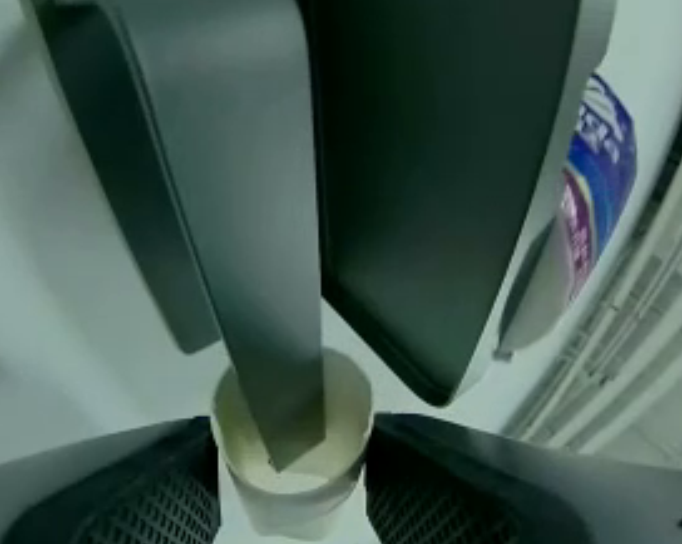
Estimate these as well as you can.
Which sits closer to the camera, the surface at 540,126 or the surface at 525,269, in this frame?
The surface at 540,126 is closest.
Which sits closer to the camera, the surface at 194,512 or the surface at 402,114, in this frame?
The surface at 194,512 is closest.
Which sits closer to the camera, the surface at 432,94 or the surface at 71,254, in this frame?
The surface at 432,94 is closest.
